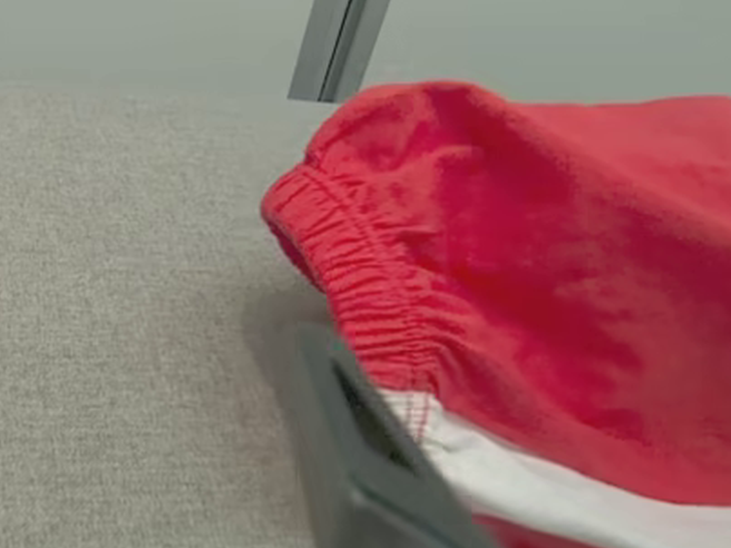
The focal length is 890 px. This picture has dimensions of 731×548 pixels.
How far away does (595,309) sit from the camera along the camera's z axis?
9.09 inches

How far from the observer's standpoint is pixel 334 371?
3.94 inches

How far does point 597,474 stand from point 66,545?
122mm

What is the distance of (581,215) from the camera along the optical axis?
0.738 feet

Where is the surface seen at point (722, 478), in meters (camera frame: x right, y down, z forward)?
(0.083, 0.049, 0.241)

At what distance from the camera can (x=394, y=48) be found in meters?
0.796

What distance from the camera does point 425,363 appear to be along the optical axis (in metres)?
0.203

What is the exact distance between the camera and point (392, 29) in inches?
30.91

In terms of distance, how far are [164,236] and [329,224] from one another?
0.310 ft

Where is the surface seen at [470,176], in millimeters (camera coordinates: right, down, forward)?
(24, -24, 233)

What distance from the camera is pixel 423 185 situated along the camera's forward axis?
0.227 m

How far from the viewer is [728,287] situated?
0.227 metres

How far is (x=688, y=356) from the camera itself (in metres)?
0.235

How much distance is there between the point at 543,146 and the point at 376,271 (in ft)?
0.167

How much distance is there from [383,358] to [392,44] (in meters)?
0.630

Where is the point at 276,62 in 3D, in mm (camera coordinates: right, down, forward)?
(-73, -176, 754)
